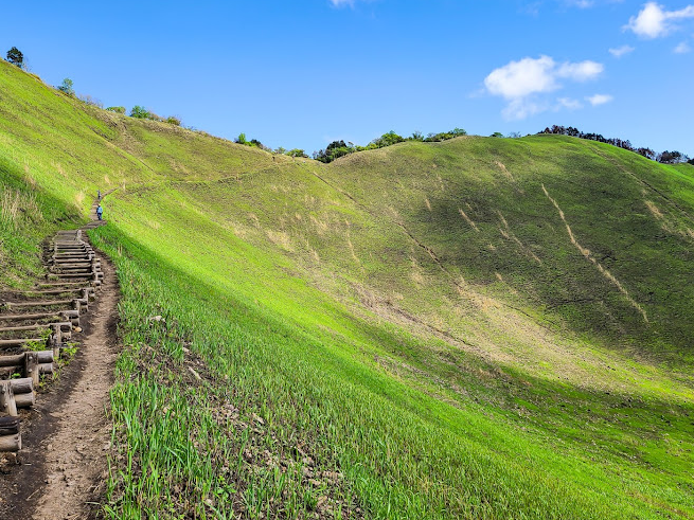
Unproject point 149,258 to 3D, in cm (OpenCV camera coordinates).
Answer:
(-1321, -5, 2650)

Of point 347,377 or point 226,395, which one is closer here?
point 226,395

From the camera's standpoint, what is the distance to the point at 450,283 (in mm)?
57015

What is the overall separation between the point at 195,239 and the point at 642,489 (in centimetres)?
4282

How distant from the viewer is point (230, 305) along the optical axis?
2563 cm

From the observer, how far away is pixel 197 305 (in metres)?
20.9

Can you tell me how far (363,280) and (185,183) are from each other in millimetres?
32981

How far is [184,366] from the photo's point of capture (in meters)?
12.2

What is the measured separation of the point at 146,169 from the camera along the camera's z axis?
62745 mm

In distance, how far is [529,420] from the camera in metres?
29.4

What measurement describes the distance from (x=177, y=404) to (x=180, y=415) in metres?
0.60

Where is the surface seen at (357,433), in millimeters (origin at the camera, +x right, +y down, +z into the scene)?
(352, 5676, 12628)

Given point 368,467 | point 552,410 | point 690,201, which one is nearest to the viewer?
point 368,467

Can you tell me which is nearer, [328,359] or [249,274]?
[328,359]

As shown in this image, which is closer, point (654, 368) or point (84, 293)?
point (84, 293)

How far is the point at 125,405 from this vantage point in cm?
861

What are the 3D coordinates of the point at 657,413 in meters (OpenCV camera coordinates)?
(27.73, 13.74, 34.12)

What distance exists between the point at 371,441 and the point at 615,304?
182 feet

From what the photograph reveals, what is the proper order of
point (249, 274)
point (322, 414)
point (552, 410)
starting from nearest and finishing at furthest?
point (322, 414) < point (552, 410) < point (249, 274)

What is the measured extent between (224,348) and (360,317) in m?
26.6

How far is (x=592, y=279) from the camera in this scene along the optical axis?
58.9 meters

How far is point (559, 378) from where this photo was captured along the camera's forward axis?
37823 millimetres

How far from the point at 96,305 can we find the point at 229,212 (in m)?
45.8
